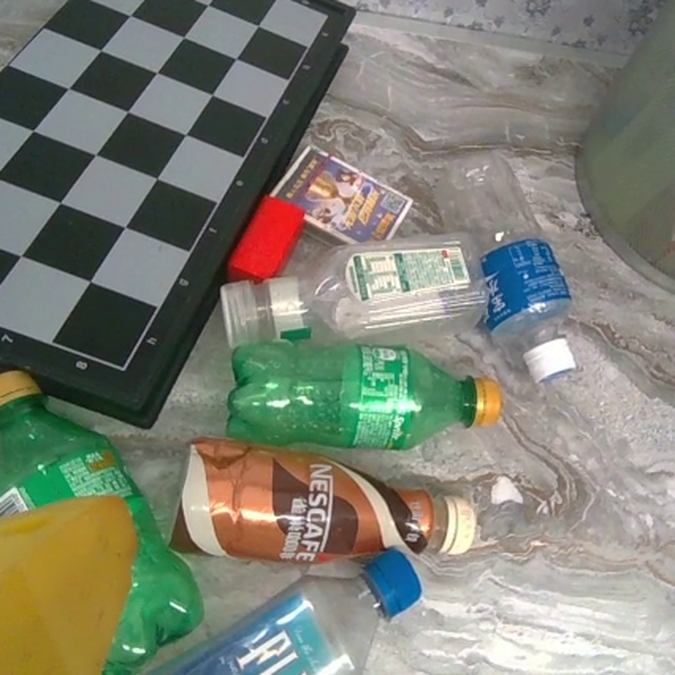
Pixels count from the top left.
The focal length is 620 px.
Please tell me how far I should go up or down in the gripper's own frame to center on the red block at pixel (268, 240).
down 7.0 cm
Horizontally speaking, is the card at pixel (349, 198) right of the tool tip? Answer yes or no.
no
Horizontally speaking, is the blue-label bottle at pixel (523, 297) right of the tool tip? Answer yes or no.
yes
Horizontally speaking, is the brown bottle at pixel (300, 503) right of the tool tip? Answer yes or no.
no
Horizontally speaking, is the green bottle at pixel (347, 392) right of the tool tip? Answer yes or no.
no
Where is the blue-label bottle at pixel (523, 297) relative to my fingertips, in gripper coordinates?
right 5.4 cm; down 10.3 cm; forward 29.6 cm
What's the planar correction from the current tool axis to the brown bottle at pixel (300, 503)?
left 7.0 cm; down 15.7 cm
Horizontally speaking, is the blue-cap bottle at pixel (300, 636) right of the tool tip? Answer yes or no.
no
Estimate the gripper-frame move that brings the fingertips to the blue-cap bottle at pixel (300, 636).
left 6.5 cm; down 19.7 cm; forward 12.3 cm
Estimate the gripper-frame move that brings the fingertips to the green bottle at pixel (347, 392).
left 5.1 cm; down 12.5 cm; forward 21.8 cm
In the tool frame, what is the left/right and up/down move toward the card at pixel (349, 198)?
left 6.5 cm; down 5.9 cm
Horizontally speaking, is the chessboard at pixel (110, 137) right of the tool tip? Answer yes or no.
no
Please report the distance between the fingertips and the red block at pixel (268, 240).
approx. 33.7 cm
